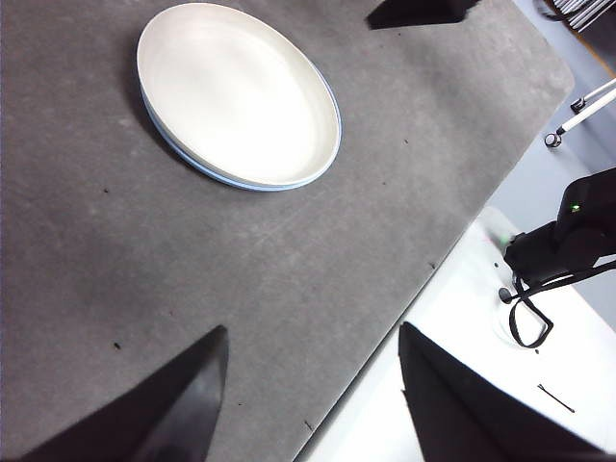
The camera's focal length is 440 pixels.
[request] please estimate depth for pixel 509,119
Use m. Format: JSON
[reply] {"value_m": 0.672}
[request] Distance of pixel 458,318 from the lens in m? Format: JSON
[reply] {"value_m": 0.466}
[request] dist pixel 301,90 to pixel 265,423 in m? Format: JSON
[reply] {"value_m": 0.336}
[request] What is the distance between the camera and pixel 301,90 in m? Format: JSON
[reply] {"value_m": 0.482}
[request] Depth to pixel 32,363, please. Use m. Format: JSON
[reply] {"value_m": 0.284}
